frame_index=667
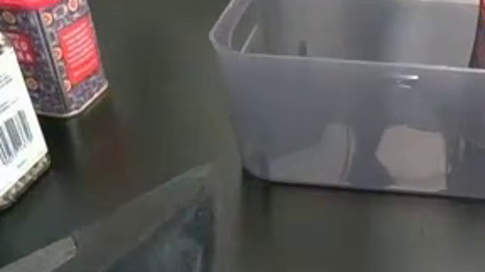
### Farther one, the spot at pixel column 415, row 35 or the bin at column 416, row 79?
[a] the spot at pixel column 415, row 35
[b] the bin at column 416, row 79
[a] the spot at pixel column 415, row 35

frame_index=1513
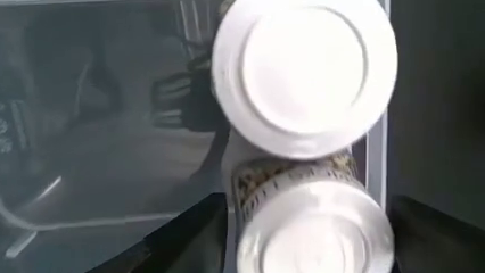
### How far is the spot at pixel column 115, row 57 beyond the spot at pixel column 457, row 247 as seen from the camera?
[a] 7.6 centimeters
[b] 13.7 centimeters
[b] 13.7 centimeters

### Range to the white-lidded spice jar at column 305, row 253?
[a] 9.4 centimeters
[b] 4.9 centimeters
[a] 9.4 centimeters

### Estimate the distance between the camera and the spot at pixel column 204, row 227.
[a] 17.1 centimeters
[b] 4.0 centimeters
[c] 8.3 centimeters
[c] 8.3 centimeters

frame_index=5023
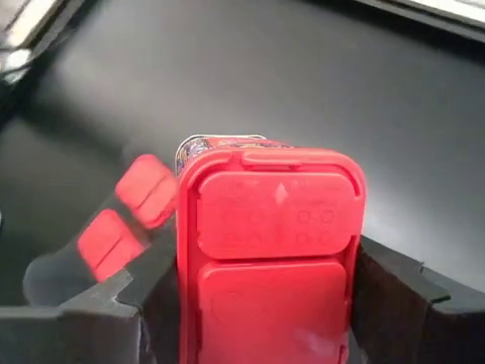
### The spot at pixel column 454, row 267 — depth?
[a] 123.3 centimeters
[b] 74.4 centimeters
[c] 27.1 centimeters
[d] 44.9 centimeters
[c] 27.1 centimeters

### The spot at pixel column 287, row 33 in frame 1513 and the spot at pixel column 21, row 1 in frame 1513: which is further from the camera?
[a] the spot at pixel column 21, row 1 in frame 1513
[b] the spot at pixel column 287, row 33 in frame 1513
[a] the spot at pixel column 21, row 1 in frame 1513

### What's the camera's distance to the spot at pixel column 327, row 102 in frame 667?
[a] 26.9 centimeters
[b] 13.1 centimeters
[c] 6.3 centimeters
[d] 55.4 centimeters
[a] 26.9 centimeters

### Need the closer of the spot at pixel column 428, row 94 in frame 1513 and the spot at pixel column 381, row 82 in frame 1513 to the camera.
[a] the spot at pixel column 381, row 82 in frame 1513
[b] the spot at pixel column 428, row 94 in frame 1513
[a] the spot at pixel column 381, row 82 in frame 1513

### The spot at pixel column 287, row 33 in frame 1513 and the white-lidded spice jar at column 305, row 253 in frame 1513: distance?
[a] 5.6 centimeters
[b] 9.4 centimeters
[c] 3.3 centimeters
[a] 5.6 centimeters

